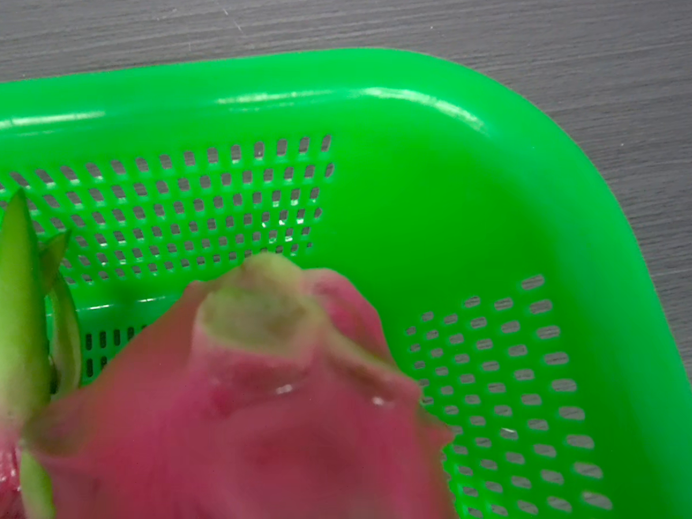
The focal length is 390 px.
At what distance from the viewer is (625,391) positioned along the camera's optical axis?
113 millimetres

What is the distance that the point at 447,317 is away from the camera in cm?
16.2

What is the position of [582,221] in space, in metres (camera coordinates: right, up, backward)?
(0.061, 0.009, -0.123)

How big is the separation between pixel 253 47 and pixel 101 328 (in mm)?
170

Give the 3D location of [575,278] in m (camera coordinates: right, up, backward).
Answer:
(0.060, -0.006, -0.122)

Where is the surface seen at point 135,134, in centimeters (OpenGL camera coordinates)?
(-6.0, 3.4, -10.3)

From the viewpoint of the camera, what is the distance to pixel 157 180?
118 millimetres

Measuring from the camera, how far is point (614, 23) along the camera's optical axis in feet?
0.967

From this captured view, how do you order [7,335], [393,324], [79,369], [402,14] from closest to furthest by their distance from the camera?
[7,335], [79,369], [393,324], [402,14]

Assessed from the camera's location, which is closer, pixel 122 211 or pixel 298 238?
pixel 122 211

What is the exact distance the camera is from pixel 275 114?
115mm

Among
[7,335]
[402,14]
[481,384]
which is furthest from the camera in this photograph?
[402,14]

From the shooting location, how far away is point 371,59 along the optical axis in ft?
0.401

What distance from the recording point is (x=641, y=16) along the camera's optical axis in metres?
0.301

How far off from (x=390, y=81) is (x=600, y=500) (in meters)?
0.124

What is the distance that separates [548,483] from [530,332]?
4.3 cm

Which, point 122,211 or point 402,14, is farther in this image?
point 402,14

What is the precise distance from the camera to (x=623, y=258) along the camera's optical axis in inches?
4.75

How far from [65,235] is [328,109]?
9.4cm

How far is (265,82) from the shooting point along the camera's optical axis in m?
0.112

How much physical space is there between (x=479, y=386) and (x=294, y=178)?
3.80 inches

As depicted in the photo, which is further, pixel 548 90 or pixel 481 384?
pixel 548 90

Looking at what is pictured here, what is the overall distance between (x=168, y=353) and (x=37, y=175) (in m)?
0.078
